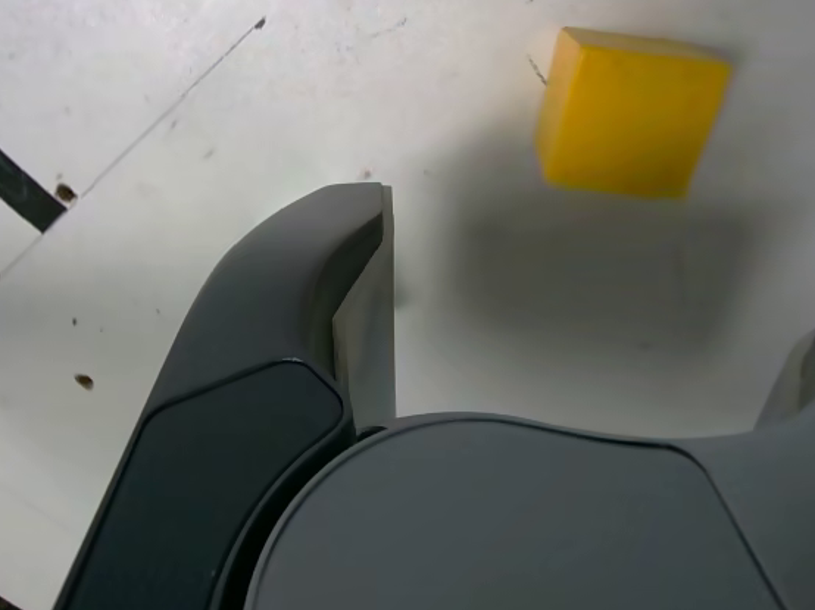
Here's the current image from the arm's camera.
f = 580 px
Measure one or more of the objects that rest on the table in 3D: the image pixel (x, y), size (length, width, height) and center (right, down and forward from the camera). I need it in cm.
- yellow cube: [620, 113], [4.5, 4.3, 3.0], [6.6, -6.2, 18.0] cm

